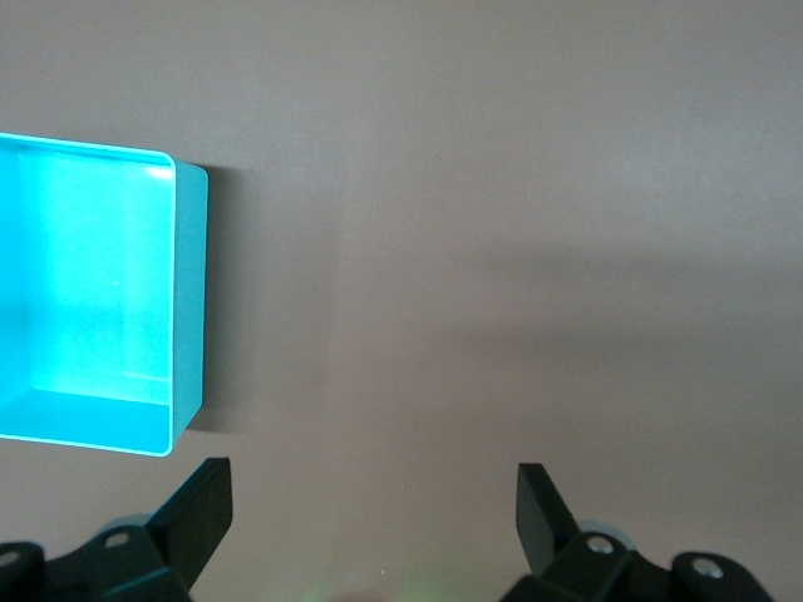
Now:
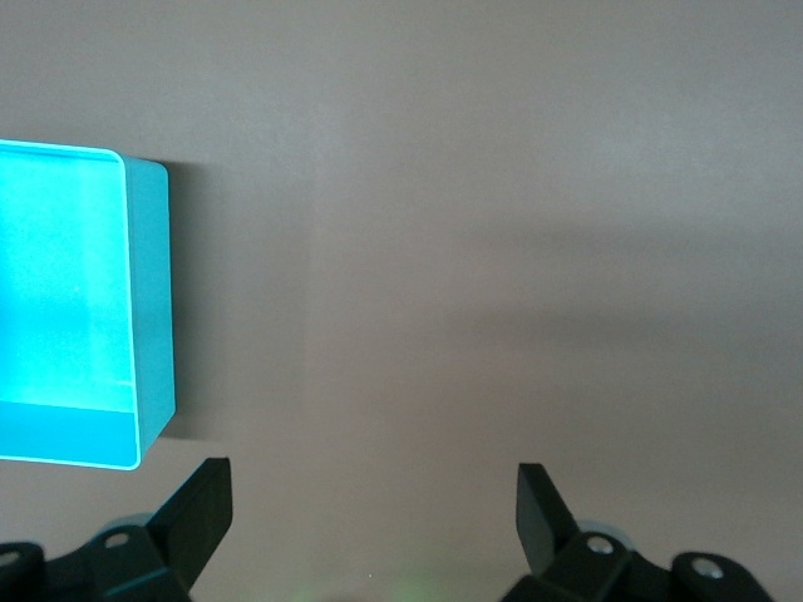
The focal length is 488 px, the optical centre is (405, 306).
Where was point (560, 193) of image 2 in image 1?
[577, 206]
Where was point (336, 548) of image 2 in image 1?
[351, 544]
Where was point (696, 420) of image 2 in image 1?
[703, 427]
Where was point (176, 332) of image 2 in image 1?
[207, 328]
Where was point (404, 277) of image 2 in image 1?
[427, 282]
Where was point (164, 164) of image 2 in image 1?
[206, 169]
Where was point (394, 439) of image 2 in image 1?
[412, 438]
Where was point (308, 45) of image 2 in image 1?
[345, 62]
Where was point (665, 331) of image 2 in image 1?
[674, 340]
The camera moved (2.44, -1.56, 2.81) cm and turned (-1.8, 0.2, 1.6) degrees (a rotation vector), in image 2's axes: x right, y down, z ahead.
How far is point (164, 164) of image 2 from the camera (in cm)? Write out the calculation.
Match in image 1: (206, 169)
Lens distortion: small
With the camera's turn undone = (206, 169) rotated by (1.8, -0.2, -1.6) degrees = (198, 158)
Parallax in x = 198 − 164 = 34 px
Pixels from centre = 198 − 405 = -207 px
Depth = (focal length × move right − pixels from centre × move ahead) ÷ parallax = (488 × 2.44 − (-207) × 2.81) ÷ 34 = (1190.72 − (-581.67)) ÷ 34 = 1772.39 ÷ 34 = 52.1 cm
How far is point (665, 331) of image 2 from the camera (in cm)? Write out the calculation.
Match in image 1: (674, 340)
Lens distortion: small
With the camera's turn undone = (674, 340) rotated by (1.8, -0.2, -1.6) degrees = (672, 317)
Parallax in y = 317 − 331 = -14 px
Pixels from centre = 317 − 306 = 11 px
Depth = (focal length × move down − pixels from centre × move ahead) ÷ parallax = (488 × (-1.56) − 11 × 2.81) ÷ (-14) = (-761.28 − 30.91) ÷ (-14) = -792.19 ÷ (-14) = 56.6 cm
